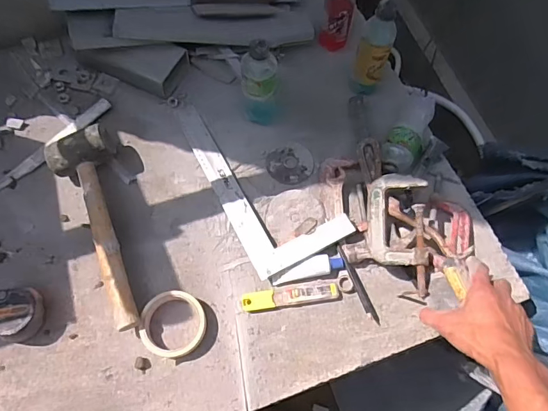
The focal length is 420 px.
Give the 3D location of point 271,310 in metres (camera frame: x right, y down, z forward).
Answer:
(-0.004, 0.161, 0.653)

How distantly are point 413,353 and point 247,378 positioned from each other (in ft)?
2.127

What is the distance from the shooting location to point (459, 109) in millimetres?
1436

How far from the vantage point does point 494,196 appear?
27.78 inches

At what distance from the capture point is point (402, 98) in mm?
778

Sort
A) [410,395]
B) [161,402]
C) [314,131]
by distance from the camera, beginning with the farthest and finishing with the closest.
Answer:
[410,395] → [314,131] → [161,402]

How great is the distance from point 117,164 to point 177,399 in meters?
0.399

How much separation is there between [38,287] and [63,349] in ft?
0.344

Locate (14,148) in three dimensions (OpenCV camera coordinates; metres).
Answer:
(-0.459, -0.101, 0.756)

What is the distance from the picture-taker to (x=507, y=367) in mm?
443

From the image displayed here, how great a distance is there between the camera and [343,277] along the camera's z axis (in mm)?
667

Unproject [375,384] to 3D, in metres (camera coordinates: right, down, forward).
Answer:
(0.289, 0.509, 1.206)

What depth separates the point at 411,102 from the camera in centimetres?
77.0

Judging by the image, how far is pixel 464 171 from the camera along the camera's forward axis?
1460 millimetres

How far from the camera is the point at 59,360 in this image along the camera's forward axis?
62.2cm

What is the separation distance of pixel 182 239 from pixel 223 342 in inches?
6.99

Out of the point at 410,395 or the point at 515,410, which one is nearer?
the point at 515,410

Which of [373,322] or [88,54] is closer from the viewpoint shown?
[373,322]

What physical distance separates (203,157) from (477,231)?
483 mm

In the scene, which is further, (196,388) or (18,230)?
(18,230)

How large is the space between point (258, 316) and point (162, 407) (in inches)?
7.19

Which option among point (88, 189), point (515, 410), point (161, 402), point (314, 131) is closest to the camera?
point (515, 410)

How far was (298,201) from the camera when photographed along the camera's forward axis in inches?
28.33
